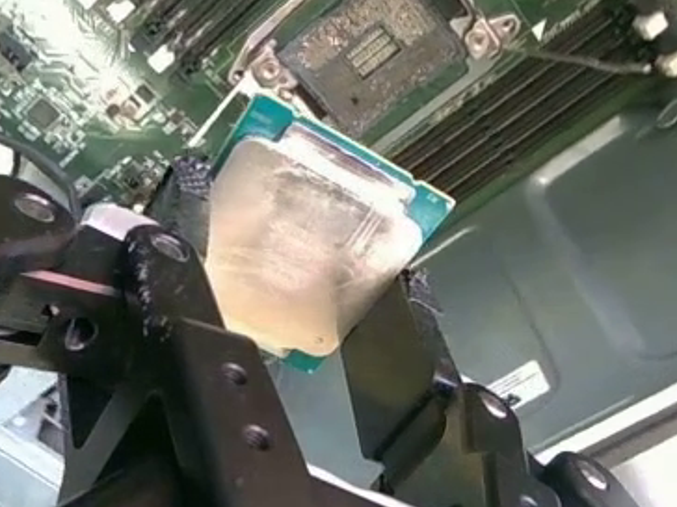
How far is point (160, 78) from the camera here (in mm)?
305

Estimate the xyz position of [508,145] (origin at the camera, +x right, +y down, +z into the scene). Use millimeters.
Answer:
(72, -46, 335)

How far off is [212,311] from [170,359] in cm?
1.7

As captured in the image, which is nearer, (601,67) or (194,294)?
(194,294)

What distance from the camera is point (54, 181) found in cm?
31.1

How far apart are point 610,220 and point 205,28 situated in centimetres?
17.5

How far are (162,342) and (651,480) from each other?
36.8cm

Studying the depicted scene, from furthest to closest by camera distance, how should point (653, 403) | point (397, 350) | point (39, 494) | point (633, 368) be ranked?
point (39, 494) > point (633, 368) > point (653, 403) > point (397, 350)

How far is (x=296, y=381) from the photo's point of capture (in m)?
0.348

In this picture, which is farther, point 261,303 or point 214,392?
point 261,303

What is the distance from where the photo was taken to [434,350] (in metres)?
0.135

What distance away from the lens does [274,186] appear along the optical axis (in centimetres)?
13.8

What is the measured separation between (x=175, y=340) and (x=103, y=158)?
255mm

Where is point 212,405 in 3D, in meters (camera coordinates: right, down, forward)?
(-0.014, 0.016, 0.078)

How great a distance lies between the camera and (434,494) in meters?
0.106

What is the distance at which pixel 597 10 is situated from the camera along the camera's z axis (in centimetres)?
30.8

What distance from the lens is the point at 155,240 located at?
0.113 meters

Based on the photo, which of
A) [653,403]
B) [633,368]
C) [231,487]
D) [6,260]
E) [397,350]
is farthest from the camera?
[633,368]

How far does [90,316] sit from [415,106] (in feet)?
0.788

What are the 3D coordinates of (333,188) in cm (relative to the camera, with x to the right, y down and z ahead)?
(-0.1, -1.2, 14.0)

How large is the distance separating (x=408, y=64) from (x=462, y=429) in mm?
224

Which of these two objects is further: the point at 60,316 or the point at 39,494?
the point at 39,494

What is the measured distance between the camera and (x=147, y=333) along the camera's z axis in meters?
0.093
